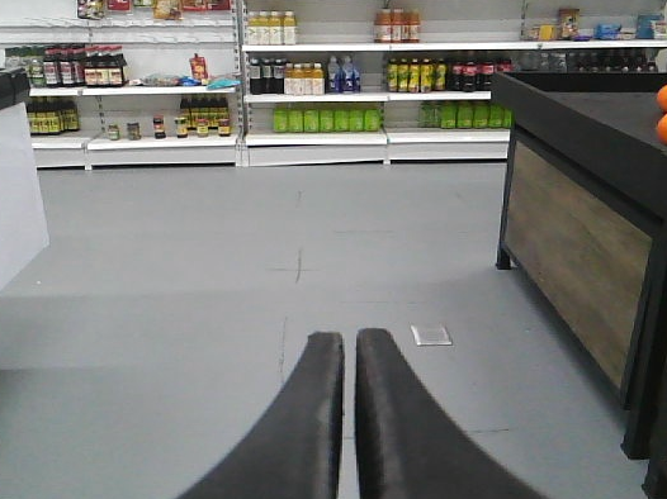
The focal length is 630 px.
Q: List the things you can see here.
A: Shelves, bottles, jars, packets, a dark stand with wood panels, round orange items, a grey floor and gripper fingers.
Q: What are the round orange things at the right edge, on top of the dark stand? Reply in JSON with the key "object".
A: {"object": "round orange items that look like fruit"}
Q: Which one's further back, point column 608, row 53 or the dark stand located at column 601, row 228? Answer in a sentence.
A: Out of point column 608, row 53 and the dark stand located at column 601, row 228, the one further from the camera is point column 608, row 53.
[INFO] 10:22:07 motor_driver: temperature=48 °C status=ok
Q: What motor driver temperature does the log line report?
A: 48 °C
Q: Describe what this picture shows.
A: A store-like room with a smooth grey floor, white shelves stocked with bottles and other goods along the back, a dark stand with wooden panels on the right, and dark gripper fingers in the foreground.
